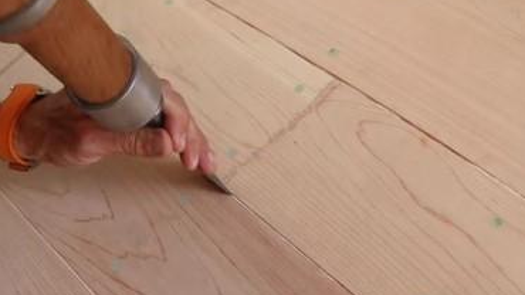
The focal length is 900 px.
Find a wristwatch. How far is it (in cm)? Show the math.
Pixel: (12, 125)
Opposite edges: (7, 165), (21, 84)
Apparent size = √((21 − 7)² + (165 − 84)²) = 82 px
Physical size ≈ 6.5 cm
Distance from the camera = focal length × physical size / apparent size = 900 × 6.5 / 82 = 71.3 cm
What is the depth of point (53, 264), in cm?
75.5
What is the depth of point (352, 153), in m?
0.735
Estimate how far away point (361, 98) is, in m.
0.755
